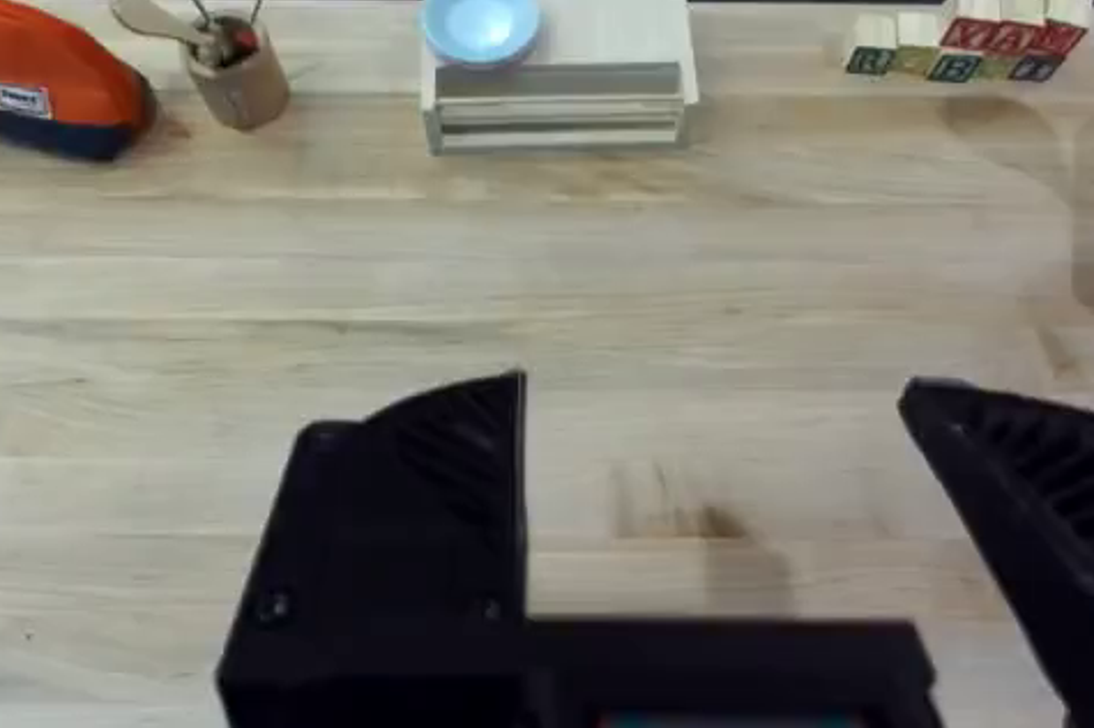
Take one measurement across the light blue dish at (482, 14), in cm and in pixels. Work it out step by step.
Real span ≈ 7.9 cm
Edge pixels: (422, 17), (540, 17)
Span in the image = 540 - 422 = 118 px
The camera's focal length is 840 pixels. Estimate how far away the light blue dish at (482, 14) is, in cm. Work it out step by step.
Depth = focal length · real span / span in the image = 840 · 7.9 / 118 = 56.2 cm
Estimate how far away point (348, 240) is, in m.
0.576
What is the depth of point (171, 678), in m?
0.468
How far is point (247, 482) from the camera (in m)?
0.511
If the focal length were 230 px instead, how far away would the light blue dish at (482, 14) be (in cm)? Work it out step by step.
Depth = focal length · real span / span in the image = 230 · 7.9 / 118 = 15.4 cm
